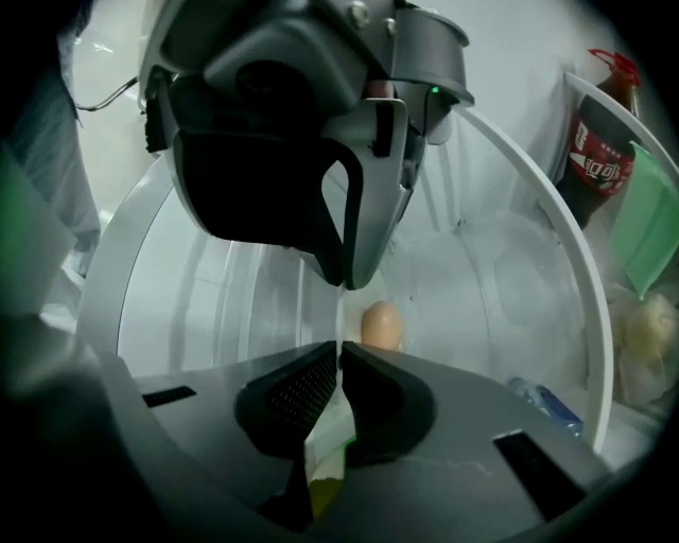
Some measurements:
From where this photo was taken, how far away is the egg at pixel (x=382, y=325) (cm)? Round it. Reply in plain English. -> It's 17cm away.
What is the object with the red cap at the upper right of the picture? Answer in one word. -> Bottle
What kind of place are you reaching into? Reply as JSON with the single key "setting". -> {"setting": "inside of a refrigerator"}
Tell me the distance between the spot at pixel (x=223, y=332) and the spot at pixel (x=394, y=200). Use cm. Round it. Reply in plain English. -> Estimated: 23cm.
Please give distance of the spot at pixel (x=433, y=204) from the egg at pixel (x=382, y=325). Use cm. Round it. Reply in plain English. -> Roughly 24cm.
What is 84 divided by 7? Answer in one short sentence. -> 84 divided by 7 is 12.
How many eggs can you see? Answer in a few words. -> Just one egg.
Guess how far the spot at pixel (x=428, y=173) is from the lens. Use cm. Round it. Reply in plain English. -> I'd say 20cm.
